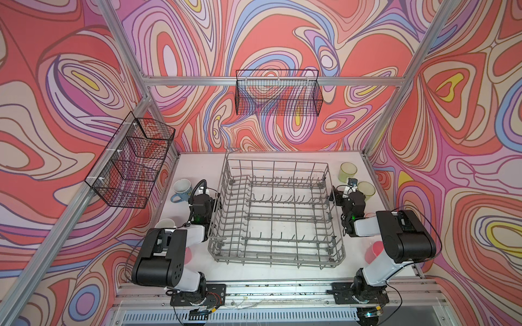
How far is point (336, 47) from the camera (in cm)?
85.4
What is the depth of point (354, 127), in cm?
116.5
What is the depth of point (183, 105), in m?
1.039
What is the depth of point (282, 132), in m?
1.186
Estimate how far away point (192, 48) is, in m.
0.845
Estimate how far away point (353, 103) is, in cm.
105.3
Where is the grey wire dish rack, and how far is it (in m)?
(263, 212), 0.955 m
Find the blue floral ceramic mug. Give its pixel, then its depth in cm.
(182, 187), 96.9 cm
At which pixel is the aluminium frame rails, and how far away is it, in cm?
(421, 292), 77.0 cm
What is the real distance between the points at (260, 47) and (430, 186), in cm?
90.6
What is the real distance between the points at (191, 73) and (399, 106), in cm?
102.1
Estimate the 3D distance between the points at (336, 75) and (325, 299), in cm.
95.8
